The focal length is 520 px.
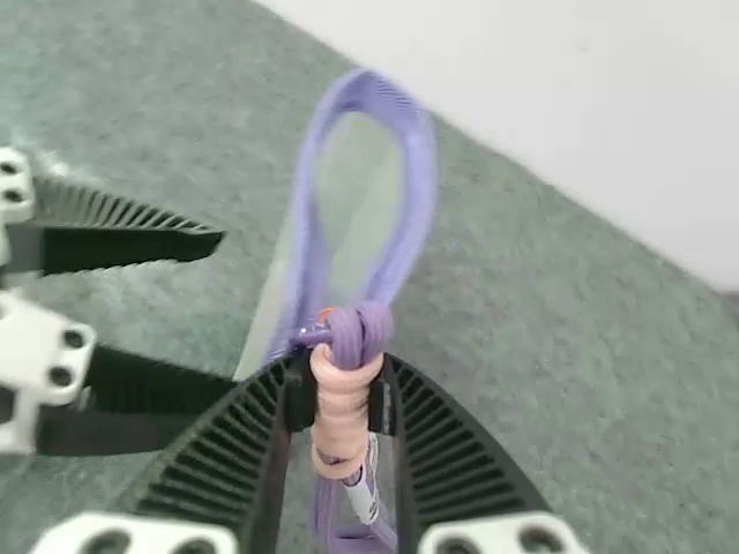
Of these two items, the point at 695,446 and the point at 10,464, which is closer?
the point at 10,464

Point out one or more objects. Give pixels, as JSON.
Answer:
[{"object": "pull cord", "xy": [342, 398]}]

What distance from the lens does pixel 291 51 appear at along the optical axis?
1.592 feet

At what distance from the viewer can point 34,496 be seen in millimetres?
266

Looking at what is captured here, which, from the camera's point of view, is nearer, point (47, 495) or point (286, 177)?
point (47, 495)

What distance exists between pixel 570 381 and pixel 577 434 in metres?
0.043

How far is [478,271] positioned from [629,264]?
18.7 centimetres

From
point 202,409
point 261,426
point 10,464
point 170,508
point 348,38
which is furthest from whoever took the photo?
point 348,38

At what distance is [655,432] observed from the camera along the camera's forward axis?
441 mm

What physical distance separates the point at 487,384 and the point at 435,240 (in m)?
0.128

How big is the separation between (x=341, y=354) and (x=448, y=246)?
34.2 centimetres

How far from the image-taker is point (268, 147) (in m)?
0.424

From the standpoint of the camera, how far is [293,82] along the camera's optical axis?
468mm

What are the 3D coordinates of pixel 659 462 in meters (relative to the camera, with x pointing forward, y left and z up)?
(0.429, -0.228, -0.152)

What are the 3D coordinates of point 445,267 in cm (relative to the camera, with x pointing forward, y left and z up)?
(43.7, -5.3, 0.9)

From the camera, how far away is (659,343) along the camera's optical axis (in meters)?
0.493

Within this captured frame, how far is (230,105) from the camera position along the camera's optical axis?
0.429 metres

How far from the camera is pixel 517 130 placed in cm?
51.0
